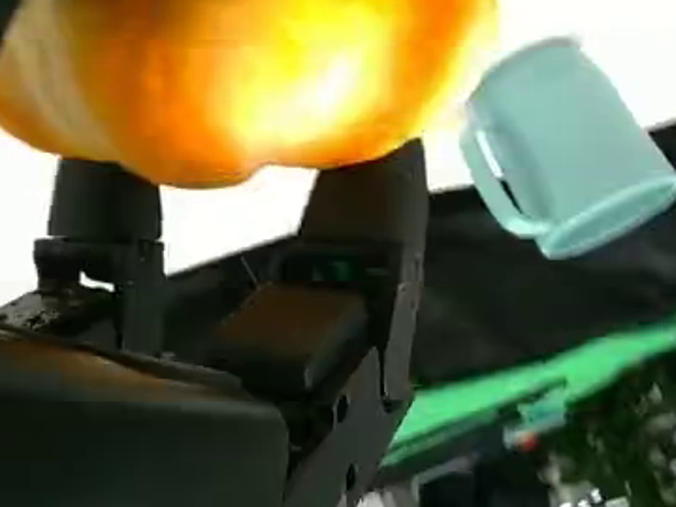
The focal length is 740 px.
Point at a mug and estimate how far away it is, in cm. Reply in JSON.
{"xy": [550, 127], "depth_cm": 36.7}
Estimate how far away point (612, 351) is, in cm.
98.3
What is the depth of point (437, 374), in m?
0.824
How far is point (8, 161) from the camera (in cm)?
30.4
